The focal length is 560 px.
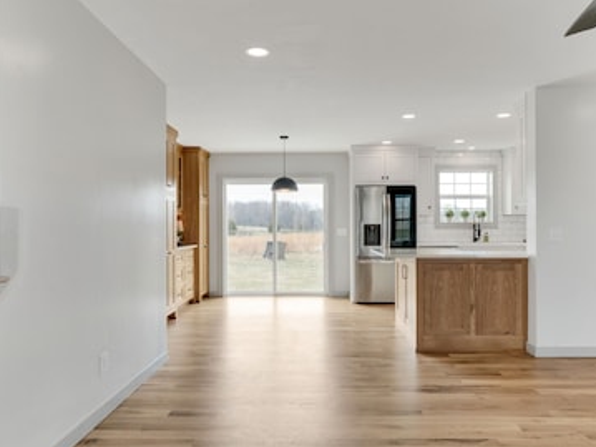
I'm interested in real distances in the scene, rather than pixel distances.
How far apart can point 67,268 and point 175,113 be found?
3420 mm

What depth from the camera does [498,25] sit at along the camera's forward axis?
3.40 metres

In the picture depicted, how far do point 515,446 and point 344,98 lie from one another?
11.4 feet

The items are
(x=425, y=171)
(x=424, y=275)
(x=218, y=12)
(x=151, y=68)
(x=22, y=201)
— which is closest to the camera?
(x=22, y=201)

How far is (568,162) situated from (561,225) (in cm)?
56

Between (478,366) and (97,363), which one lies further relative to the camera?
(478,366)

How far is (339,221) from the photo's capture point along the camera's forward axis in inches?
360

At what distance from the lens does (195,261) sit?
851 cm

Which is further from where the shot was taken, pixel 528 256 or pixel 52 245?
pixel 528 256

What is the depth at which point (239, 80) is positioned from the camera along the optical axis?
465cm

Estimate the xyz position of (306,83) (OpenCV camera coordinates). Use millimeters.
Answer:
(75, -1184, 4757)

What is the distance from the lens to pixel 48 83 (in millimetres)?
2718

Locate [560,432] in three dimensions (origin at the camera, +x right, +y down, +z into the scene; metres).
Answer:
(1.48, 1.18, 3.07)

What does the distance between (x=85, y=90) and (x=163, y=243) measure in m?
1.69

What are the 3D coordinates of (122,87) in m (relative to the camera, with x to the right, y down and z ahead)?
(-1.16, -0.90, 3.73)

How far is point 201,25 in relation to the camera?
3.38 metres

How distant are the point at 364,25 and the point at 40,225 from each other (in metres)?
2.14

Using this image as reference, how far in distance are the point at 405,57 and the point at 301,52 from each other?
76cm

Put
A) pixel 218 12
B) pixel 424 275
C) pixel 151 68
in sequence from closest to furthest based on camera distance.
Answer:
pixel 218 12 → pixel 151 68 → pixel 424 275

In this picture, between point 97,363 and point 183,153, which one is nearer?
point 97,363

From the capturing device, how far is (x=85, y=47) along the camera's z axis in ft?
10.4

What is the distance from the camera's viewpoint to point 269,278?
9223 mm

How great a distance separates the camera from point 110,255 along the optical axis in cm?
348
